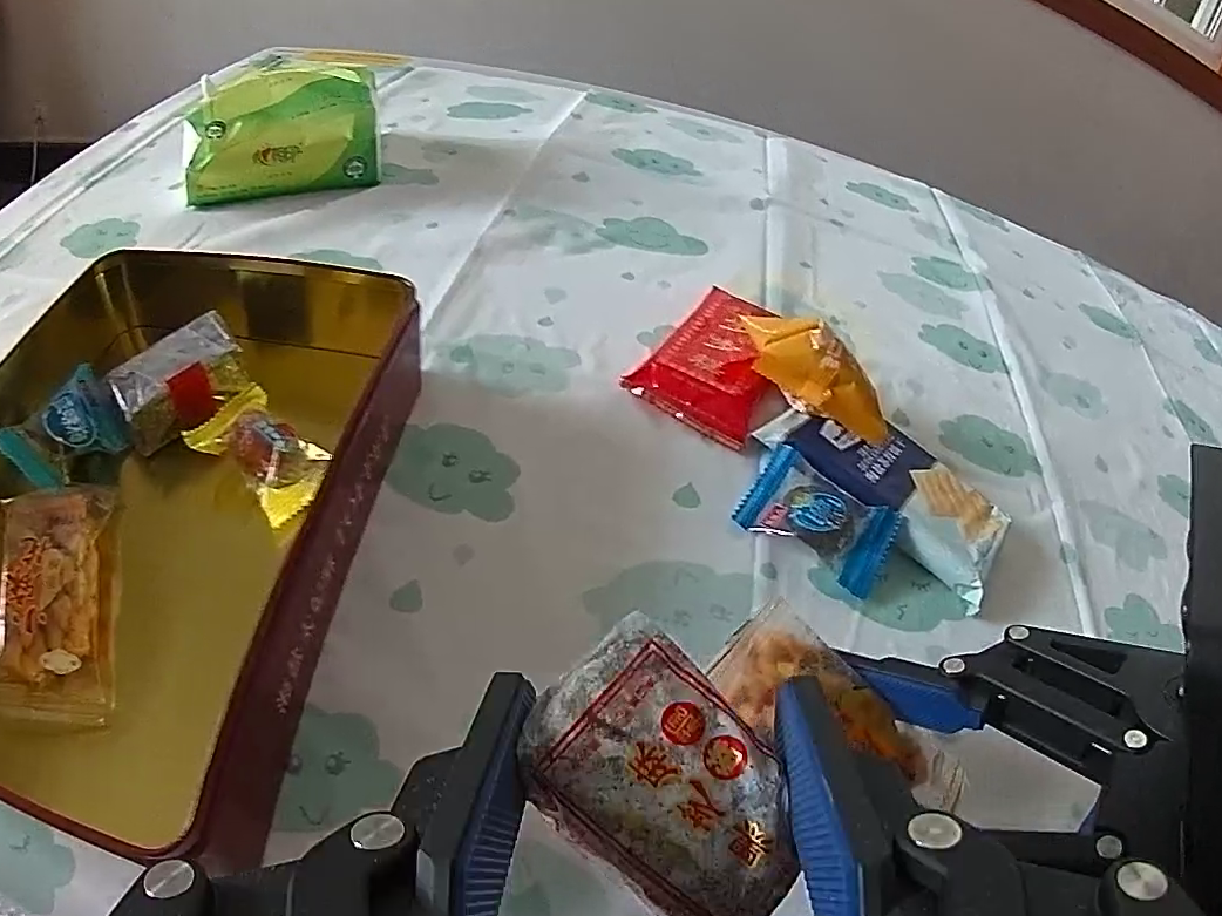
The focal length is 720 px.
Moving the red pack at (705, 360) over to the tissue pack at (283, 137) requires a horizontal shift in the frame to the left.
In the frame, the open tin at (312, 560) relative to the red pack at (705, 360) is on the left.
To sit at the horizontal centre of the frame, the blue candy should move left.
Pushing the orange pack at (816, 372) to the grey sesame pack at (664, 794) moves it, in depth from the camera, closer
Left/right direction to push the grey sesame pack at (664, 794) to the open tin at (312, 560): left.
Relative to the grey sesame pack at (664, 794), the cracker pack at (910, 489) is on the right in the image.
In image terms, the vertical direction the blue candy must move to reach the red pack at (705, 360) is up.
